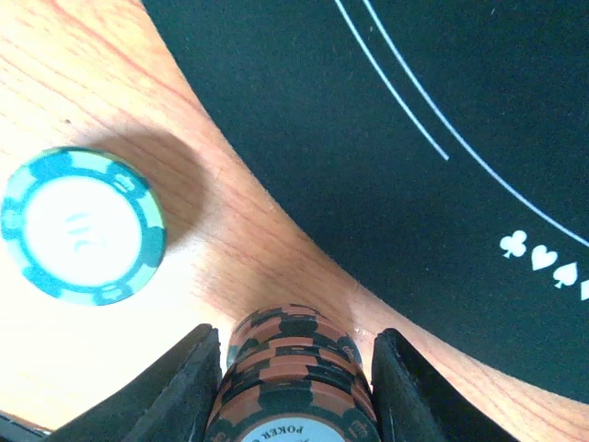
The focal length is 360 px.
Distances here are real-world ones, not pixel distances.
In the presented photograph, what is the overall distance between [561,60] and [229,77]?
0.314 ft

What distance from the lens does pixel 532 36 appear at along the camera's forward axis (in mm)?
101

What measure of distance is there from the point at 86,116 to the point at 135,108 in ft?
0.048

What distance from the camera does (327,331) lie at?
10.1cm

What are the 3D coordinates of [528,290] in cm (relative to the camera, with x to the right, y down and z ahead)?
(7.8, 2.3, 11.9)

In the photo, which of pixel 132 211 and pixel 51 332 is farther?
pixel 51 332

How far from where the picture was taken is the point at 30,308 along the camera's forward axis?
115mm

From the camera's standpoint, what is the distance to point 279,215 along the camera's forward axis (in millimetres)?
112

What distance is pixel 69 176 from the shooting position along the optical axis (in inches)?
3.39

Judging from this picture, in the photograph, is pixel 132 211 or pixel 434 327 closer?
pixel 132 211

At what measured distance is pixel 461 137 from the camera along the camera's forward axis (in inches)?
4.20

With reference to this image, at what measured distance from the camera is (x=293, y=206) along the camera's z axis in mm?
110

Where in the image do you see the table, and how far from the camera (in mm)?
(267, 259), 115 mm

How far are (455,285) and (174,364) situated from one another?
0.090 meters

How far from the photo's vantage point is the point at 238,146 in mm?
105

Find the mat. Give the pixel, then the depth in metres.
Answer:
(368,138), 0.106 metres

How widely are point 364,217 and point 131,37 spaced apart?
0.277 ft

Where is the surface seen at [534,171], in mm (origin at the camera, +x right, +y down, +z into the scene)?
(74, -15, 110)
